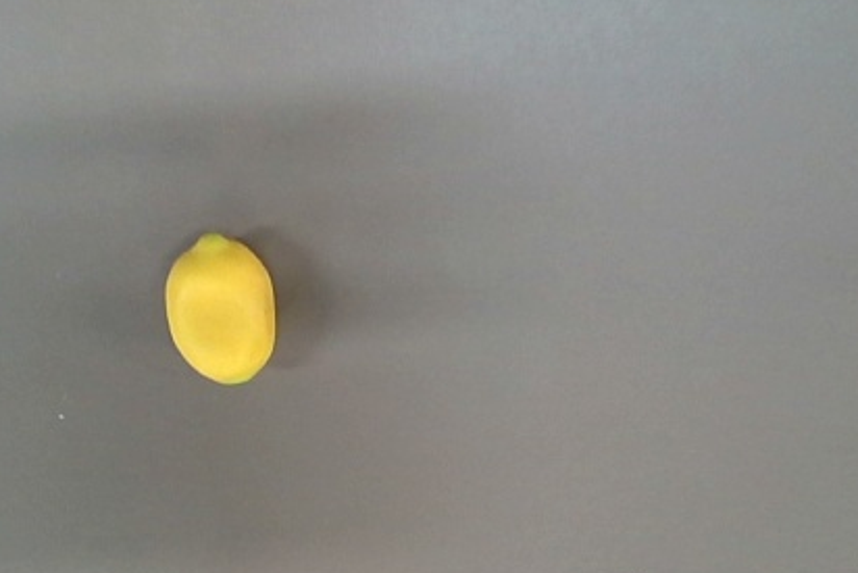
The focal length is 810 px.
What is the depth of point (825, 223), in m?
0.493
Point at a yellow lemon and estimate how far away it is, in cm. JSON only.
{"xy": [217, 290], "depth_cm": 44.8}
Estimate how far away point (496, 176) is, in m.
0.486
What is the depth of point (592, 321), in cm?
51.2
